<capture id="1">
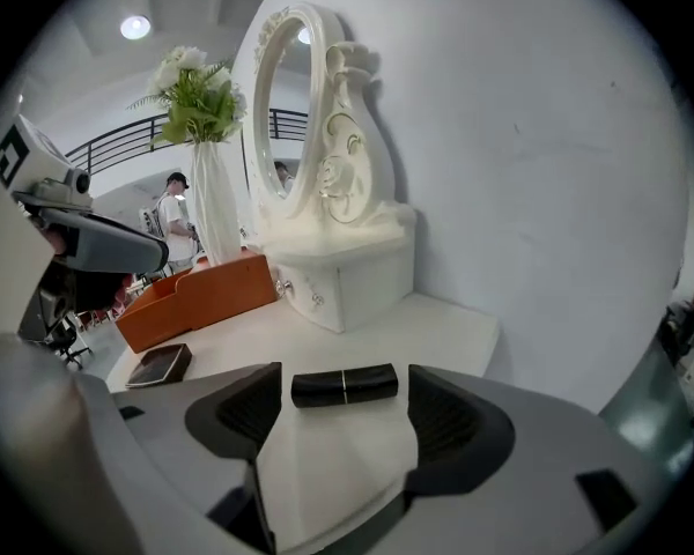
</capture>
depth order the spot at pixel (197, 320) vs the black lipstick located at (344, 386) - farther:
The spot at pixel (197, 320).
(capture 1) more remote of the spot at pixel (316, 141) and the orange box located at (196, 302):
The spot at pixel (316, 141).
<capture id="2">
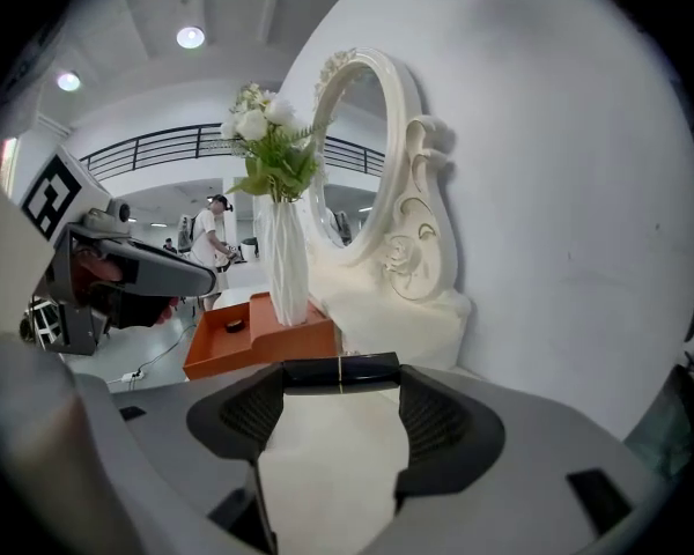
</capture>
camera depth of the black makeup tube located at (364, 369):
94 mm.
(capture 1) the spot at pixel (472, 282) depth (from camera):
191 mm.
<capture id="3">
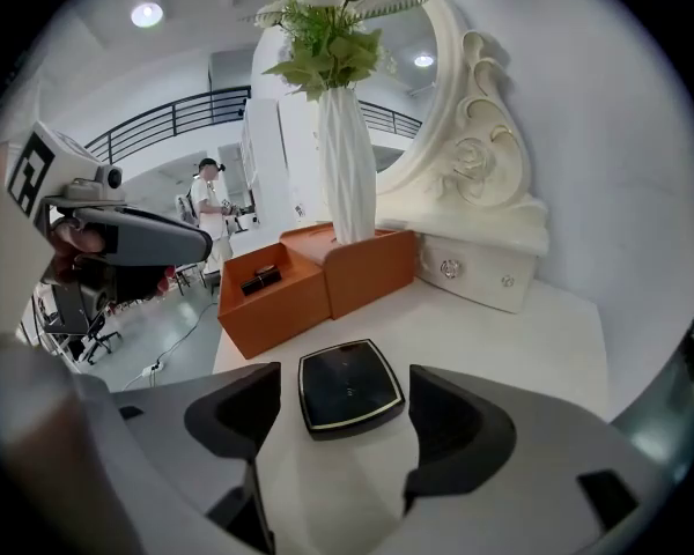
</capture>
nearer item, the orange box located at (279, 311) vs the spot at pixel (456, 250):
The orange box located at (279, 311).
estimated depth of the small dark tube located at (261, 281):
293 mm.
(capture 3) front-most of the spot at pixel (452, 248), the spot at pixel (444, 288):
The spot at pixel (452, 248).
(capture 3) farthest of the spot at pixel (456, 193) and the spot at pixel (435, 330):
The spot at pixel (456, 193).
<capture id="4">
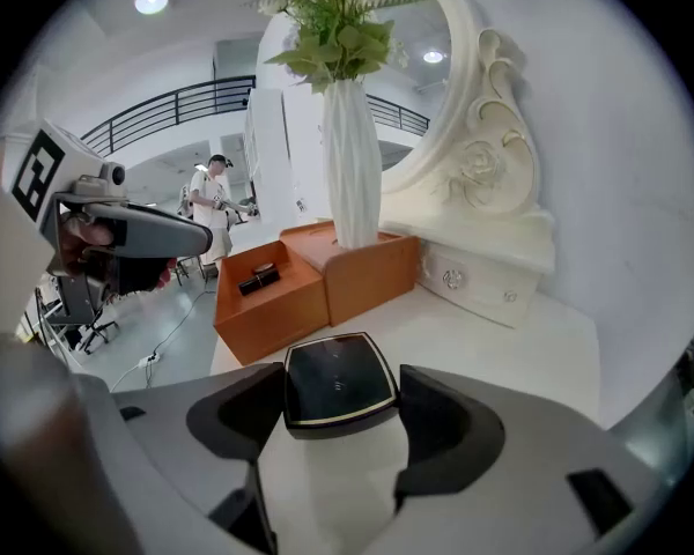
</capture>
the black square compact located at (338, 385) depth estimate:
96 mm.
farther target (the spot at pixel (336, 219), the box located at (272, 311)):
The spot at pixel (336, 219).
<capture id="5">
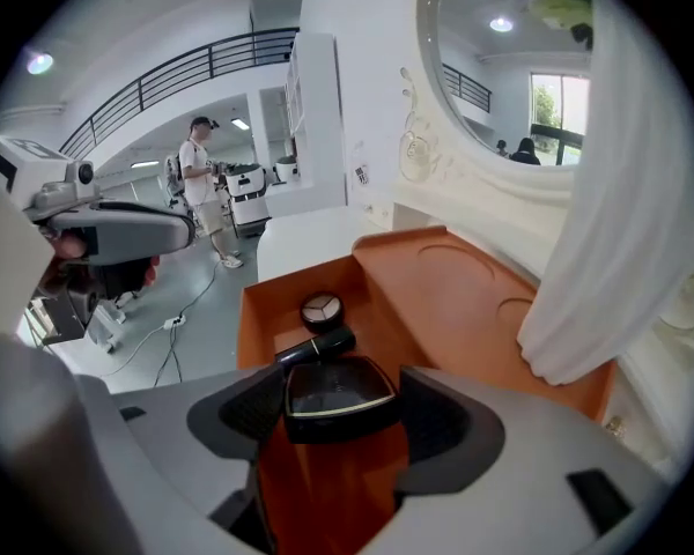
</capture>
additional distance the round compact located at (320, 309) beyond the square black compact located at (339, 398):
94 mm.
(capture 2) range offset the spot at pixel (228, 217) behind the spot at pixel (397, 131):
2670 mm.
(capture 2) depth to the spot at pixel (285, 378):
89 mm.
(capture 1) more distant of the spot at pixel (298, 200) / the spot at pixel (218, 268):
The spot at pixel (298, 200).
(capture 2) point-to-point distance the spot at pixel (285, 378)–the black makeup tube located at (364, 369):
47 mm.
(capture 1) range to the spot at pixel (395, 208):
215 mm.
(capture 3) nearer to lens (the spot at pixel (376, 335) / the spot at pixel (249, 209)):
The spot at pixel (376, 335).
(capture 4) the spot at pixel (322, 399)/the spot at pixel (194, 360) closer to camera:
The spot at pixel (322, 399).
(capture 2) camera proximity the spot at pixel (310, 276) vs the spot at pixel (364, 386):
The spot at pixel (364, 386).
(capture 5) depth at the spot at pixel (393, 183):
482 mm.
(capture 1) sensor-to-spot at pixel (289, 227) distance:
496 mm.
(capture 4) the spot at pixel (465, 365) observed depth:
134 mm.
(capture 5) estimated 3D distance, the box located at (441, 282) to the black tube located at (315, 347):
125 mm.
